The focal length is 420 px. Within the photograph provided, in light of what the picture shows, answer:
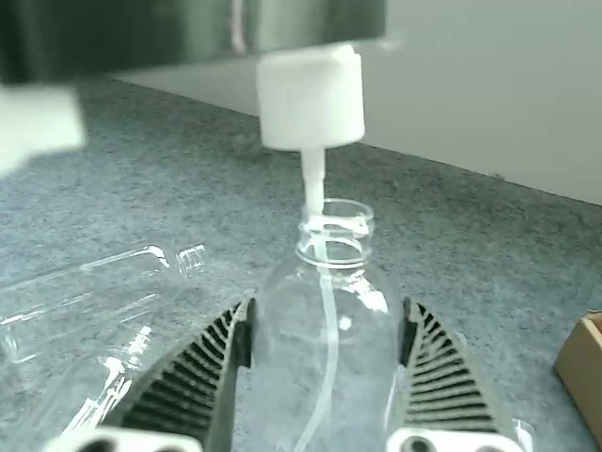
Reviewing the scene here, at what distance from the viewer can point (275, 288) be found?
11.3 centimetres

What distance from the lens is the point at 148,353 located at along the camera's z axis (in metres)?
0.232

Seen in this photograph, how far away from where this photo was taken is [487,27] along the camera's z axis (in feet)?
1.177

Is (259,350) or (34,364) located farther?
(34,364)

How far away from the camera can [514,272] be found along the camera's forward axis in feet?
1.016

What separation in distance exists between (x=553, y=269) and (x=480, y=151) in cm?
14.8

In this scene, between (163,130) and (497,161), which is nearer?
(497,161)

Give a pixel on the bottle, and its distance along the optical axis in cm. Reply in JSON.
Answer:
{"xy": [324, 349], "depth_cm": 10.4}

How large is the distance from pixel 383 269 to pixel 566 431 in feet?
0.452

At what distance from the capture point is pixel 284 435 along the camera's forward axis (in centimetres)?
11.2

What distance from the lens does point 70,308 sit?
252mm

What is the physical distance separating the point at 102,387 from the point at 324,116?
194 millimetres

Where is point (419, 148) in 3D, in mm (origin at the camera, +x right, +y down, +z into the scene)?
(113, -82, 443)

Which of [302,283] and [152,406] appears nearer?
[152,406]

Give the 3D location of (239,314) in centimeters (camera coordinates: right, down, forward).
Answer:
(-1.9, 2.4, 11.4)

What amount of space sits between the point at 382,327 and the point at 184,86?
496 millimetres

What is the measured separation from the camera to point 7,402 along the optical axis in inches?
8.01

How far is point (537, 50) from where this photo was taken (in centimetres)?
35.1
